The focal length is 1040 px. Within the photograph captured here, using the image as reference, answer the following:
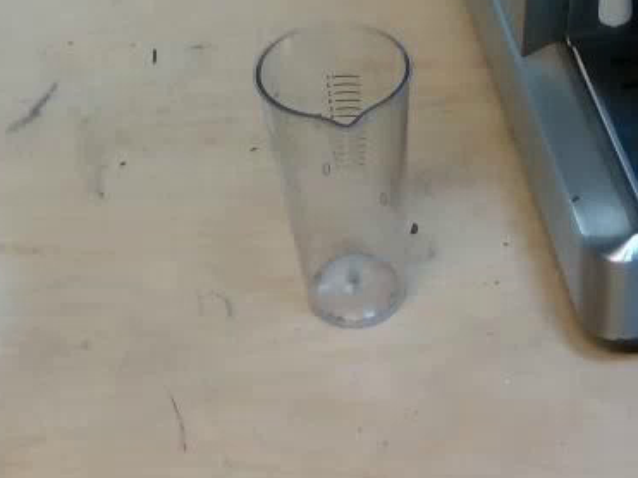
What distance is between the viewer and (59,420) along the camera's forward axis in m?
0.400

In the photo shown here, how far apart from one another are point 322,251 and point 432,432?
0.079 metres

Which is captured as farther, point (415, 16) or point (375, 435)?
point (415, 16)

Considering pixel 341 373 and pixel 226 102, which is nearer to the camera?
pixel 341 373

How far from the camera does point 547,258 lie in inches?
17.13

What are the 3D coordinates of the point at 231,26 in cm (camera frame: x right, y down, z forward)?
(-4.6, -11.2, 57.1)

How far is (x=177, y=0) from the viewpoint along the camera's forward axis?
59.1cm

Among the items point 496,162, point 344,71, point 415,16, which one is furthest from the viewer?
point 415,16

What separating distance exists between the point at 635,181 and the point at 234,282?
0.553 feet

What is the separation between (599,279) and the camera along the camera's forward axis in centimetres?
37.1

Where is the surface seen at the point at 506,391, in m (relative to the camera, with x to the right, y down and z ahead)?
(0.071, 0.058, 0.389)

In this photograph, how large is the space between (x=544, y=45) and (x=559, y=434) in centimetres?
17.1

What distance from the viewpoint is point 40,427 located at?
1.308 feet

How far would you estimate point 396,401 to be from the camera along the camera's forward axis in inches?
15.41

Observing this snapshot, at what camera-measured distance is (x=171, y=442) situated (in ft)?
1.273

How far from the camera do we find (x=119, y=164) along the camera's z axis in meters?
0.500

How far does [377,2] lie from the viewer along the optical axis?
576mm

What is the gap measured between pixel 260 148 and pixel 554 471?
217 millimetres

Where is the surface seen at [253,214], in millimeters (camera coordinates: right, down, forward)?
(-29, -11, 469)

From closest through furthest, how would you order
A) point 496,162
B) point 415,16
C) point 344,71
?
point 344,71 → point 496,162 → point 415,16

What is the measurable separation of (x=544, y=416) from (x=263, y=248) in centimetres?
14.5

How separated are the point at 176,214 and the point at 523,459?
0.640ft
